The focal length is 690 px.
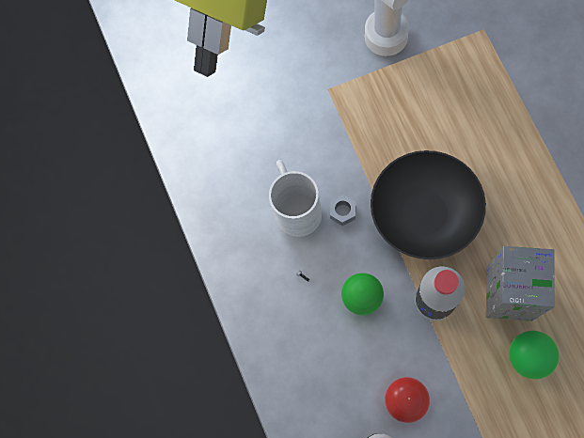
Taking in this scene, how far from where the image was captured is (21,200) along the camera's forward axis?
2.14 metres

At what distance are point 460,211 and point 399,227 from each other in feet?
0.31

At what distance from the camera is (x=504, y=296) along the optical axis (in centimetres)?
87.7

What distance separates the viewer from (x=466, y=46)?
112.0cm

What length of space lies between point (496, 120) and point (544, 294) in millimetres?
325

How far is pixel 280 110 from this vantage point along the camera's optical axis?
1.12m

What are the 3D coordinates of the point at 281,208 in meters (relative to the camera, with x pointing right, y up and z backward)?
(-0.016, 0.017, -1.065)

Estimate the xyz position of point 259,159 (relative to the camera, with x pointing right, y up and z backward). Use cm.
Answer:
(-5.2, 9.4, -109.7)

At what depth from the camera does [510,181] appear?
1.05 meters

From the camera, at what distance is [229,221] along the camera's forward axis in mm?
1071

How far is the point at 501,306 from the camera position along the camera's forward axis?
898 millimetres

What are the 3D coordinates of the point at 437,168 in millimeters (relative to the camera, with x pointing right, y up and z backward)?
(221, 76, -1040)

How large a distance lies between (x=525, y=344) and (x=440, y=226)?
217 mm

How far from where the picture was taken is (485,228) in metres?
1.03

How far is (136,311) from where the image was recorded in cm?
200.7

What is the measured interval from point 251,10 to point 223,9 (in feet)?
0.10
